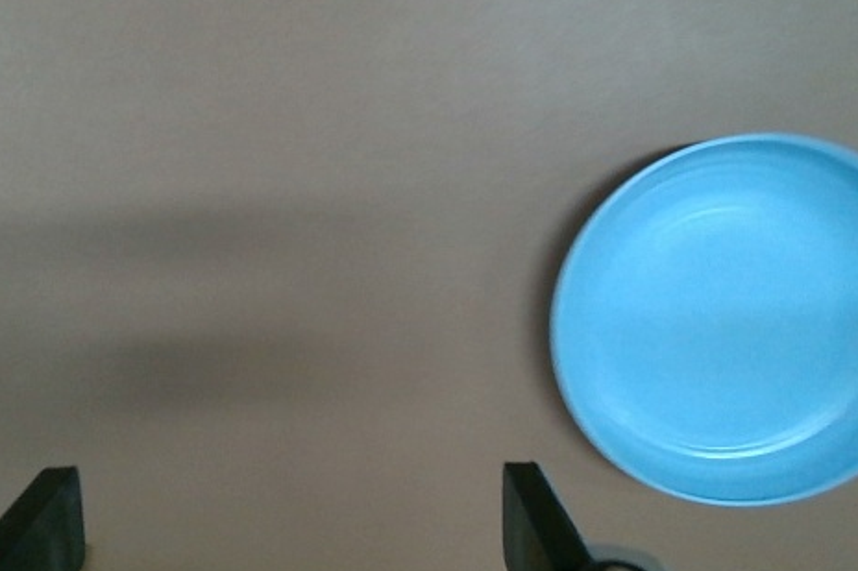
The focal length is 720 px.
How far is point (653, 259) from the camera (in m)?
0.381
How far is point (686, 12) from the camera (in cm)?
36.7
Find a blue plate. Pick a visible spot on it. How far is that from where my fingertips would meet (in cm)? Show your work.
Where the fingertips would meet: pixel (293, 474), depth: about 16.4 cm
Blue plate: pixel (740, 307), depth: about 38.2 cm
Forward = object depth - fingertip depth = 38.2 - 16.4 = 21.8 cm
Right of the fingertips: about 22.5 cm
Down from the fingertips: about -0.9 cm
Straight-line distance = sqrt(forward^2 + right^2 + down^2) = sqrt(21.8^2 + 22.5^2 + (-0.9)^2) = 31.3 cm
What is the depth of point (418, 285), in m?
0.395
